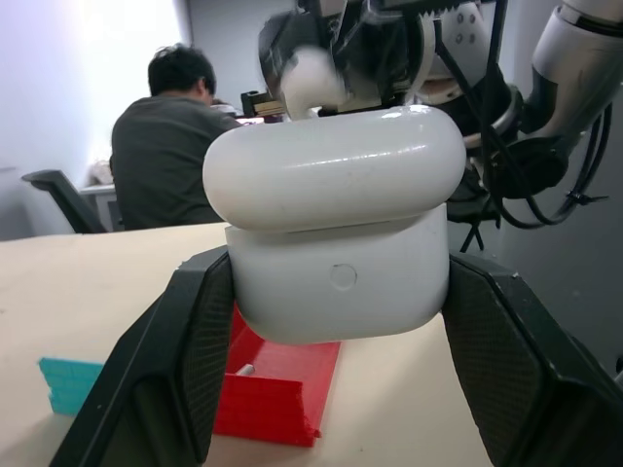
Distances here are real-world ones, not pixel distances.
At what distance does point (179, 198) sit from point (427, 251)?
3.200 feet

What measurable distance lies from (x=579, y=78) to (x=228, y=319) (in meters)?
0.327

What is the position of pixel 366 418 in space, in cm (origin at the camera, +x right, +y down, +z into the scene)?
(3.3, 10.3, 20.9)

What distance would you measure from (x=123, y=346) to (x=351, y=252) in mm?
47

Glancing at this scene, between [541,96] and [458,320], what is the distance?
30.2 centimetres

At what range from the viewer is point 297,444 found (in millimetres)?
189

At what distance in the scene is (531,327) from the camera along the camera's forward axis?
0.204 feet

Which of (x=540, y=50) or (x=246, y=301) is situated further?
(x=540, y=50)

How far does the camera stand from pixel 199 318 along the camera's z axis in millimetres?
68

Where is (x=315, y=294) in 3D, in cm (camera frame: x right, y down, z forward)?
(0.2, 1.3, 8.5)

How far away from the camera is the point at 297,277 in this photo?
0.276 ft

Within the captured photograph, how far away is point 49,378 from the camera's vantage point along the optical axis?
8.82 inches

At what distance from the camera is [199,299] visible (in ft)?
0.235

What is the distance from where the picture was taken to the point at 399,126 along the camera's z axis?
79 mm

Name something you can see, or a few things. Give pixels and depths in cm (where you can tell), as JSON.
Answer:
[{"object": "case", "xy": [342, 253], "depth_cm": 8.3}, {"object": "seated person", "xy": [164, 131]}]

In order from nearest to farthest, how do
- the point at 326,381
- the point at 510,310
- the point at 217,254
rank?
the point at 510,310 → the point at 217,254 → the point at 326,381

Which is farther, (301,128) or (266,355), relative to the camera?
(266,355)

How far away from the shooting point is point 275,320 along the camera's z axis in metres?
0.088
